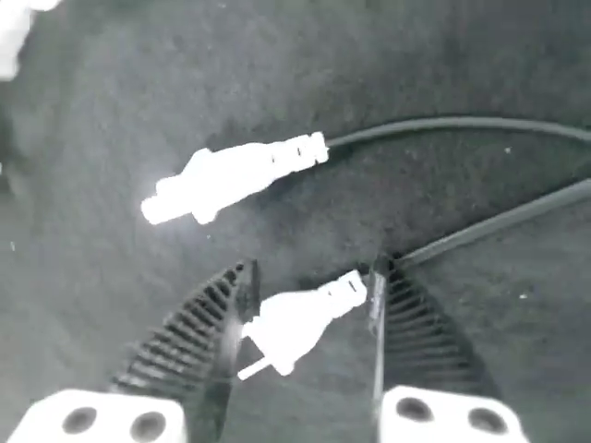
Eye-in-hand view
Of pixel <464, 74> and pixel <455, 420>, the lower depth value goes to pixel <455, 420>.
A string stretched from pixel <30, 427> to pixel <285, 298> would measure eight centimetres.
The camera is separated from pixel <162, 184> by thirteen centimetres.
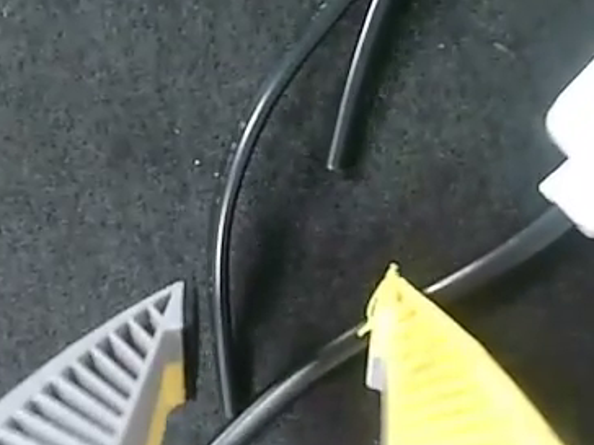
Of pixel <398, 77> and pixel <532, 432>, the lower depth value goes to pixel <532, 432>.
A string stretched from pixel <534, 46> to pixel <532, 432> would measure seven centimetres.
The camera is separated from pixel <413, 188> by fourteen centimetres.
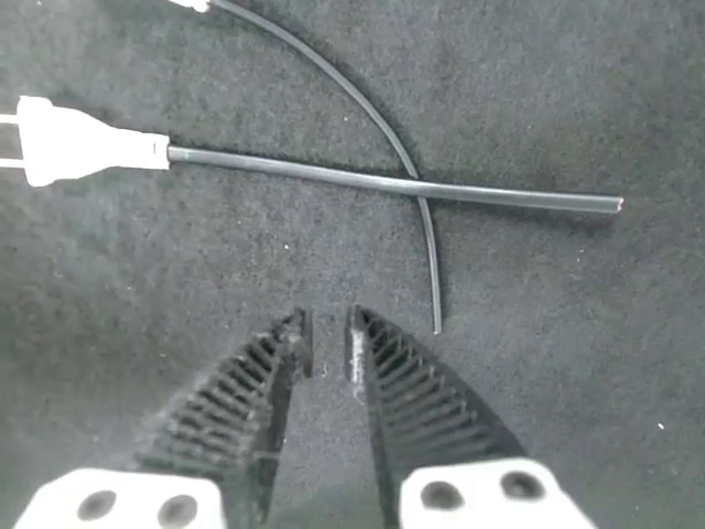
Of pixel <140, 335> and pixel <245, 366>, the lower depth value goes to pixel <245, 366>.
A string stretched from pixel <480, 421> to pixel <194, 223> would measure eleven centimetres.
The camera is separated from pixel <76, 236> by seventeen centimetres.
